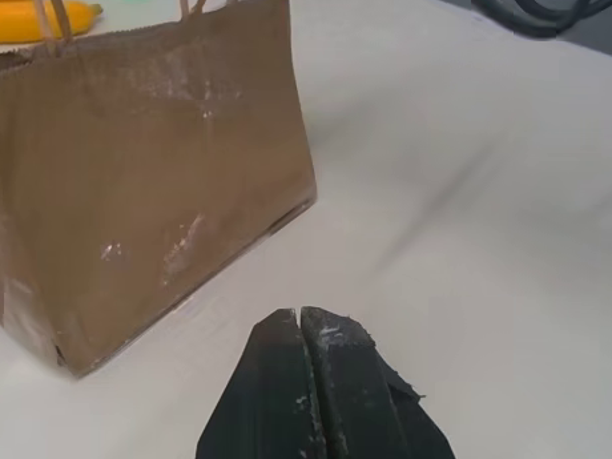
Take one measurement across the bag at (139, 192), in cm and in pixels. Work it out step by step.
True size ≈ 14.0 cm
Edge pixels: (65, 36), (188, 296)
Apparent size = √((188 - 65)² + (296 - 36)²) = 288 px
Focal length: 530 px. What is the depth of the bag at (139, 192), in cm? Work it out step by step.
Depth = focal length × true size / apparent size = 530 × 14.0 / 288 = 25.8 cm
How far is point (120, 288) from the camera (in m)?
0.26
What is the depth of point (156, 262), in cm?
26.9
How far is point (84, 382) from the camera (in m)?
0.25
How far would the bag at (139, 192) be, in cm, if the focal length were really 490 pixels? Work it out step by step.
Depth = focal length × true size / apparent size = 490 × 14.0 / 288 = 23.8 cm
